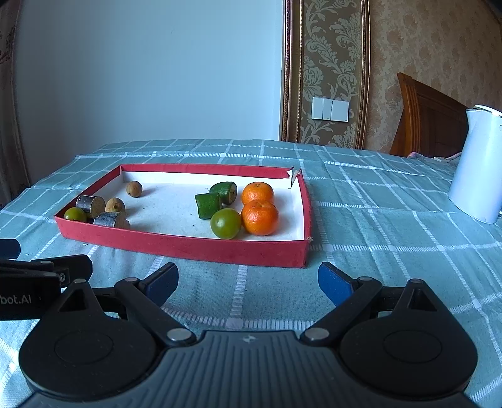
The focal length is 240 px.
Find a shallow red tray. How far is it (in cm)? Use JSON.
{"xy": [188, 247], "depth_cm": 21.9}
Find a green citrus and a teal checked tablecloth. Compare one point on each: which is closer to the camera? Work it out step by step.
Green citrus: pixel (225, 223), depth ≈ 25.0 cm
Teal checked tablecloth: pixel (376, 226), depth ≈ 29.3 cm
Comparison: 25.0 < 29.3
Closer: green citrus
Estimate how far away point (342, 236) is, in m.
0.274
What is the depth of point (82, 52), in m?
0.618
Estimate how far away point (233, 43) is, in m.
0.741
